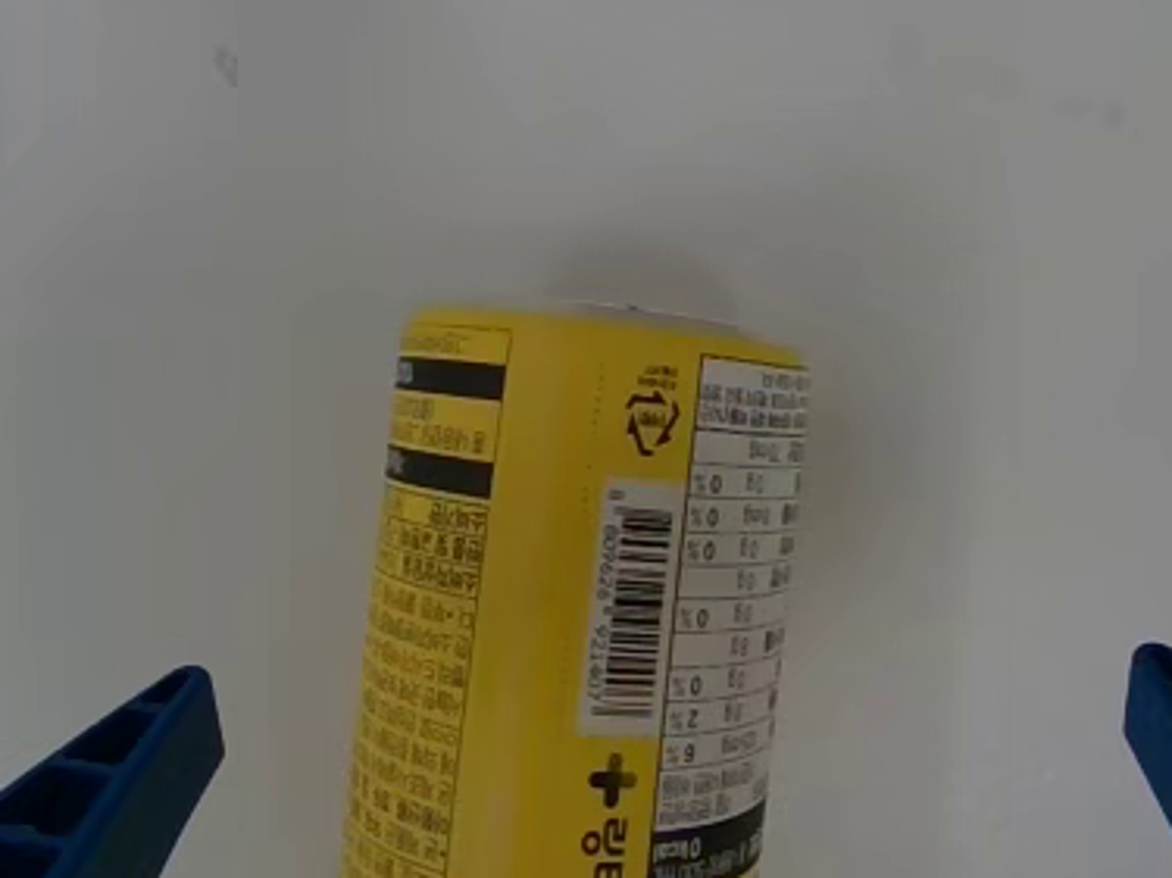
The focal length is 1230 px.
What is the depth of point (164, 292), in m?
0.220
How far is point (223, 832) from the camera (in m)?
0.213
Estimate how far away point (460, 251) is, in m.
0.225
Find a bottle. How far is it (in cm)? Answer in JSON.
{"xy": [560, 807], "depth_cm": 15.9}
